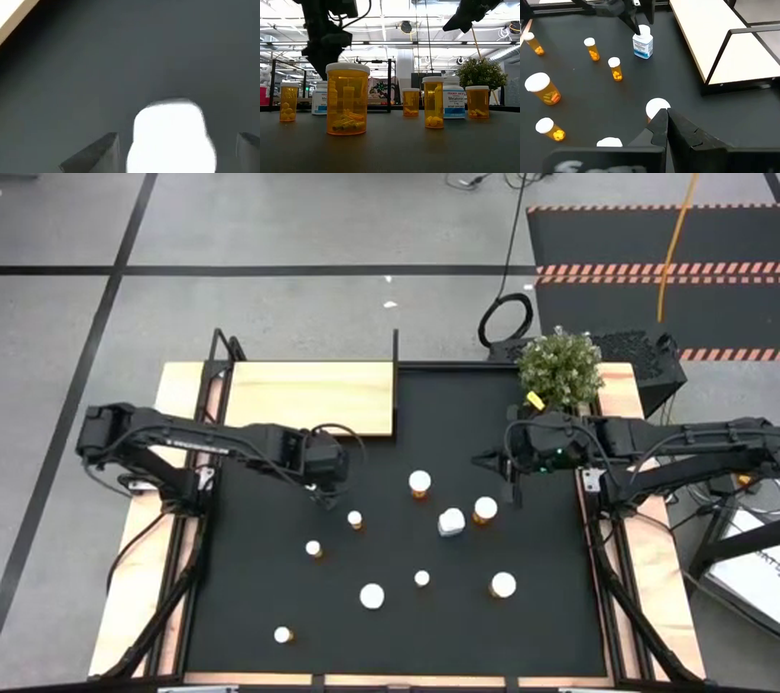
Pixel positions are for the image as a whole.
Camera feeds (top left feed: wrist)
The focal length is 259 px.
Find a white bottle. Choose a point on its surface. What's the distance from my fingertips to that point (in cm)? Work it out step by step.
Where the fingertips would meet: at (176, 144), depth ≈ 11.0 cm
White bottle: at (169, 152), depth ≈ 12.1 cm
Ahead = object depth − fingertip depth = 12.1 − 11.0 = 1.1 cm
Right of the fingertips ≈ -0.2 cm
Down from the fingertips ≈ 0.6 cm
Straight-line distance = √(ahead² + right² + down²) = √(1.1² + (-0.2)² + 0.6²) = 1.3 cm
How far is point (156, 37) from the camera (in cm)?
19.5
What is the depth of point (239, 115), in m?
0.195
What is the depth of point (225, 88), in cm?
19.4
